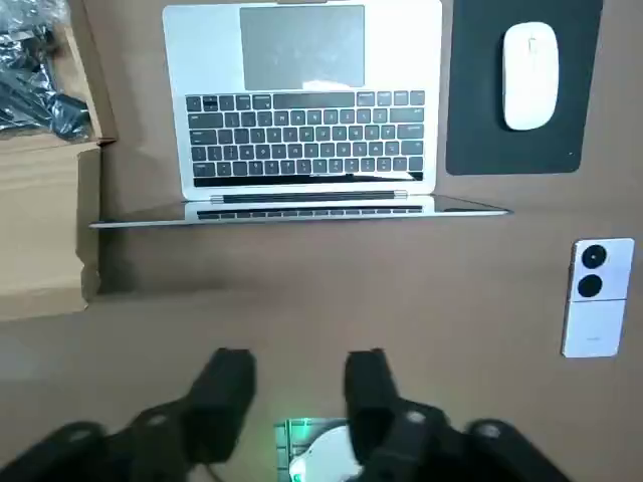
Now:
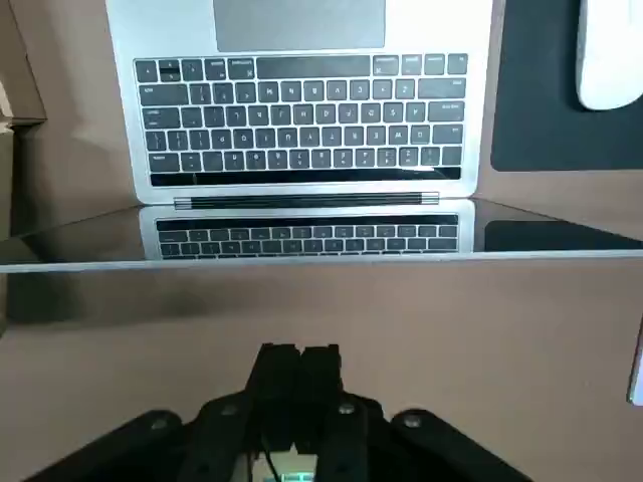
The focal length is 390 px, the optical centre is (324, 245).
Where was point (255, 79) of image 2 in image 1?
[272, 109]
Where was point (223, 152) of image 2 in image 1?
[248, 161]
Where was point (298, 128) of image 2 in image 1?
[303, 144]
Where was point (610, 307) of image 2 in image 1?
[542, 279]
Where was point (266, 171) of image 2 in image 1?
[279, 175]
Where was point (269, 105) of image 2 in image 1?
[282, 128]
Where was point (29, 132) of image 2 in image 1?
[107, 148]
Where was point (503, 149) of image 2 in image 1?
[455, 158]
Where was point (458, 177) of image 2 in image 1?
[421, 179]
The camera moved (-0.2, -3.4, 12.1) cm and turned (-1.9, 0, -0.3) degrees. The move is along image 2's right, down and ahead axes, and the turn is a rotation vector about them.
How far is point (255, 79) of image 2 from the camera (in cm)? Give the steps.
Same point in image 1: (272, 109)
Lens distortion: small
With the camera's turn undone = (272, 109) rotated by (1.9, 0, 0.3) degrees = (272, 94)
Disparity in x = 272 - 255 = 17 px
Pixels from centre = 272 - 324 = -52 px
Depth = (focal length * move right - pixels from centre * move ahead) / disparity = (390 * (-0.2) - (-52) * 12.1) / 17 = (-78 - (-629.2)) / 17 = 551.2 / 17 = 32.4 cm
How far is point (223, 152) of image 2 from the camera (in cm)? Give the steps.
Same point in image 1: (248, 161)
Lens distortion: small
With the camera's turn undone = (248, 161) rotated by (1.9, 0, 0.3) degrees = (248, 147)
Disparity in x = 248 - 223 = 25 px
Pixels from centre = 248 - 324 = -76 px
Depth = (focal length * move right - pixels from centre * move ahead) / disparity = (390 * (-0.2) - (-76) * 12.1) / 25 = (-78 - (-919.6)) / 25 = 841.6 / 25 = 33.7 cm
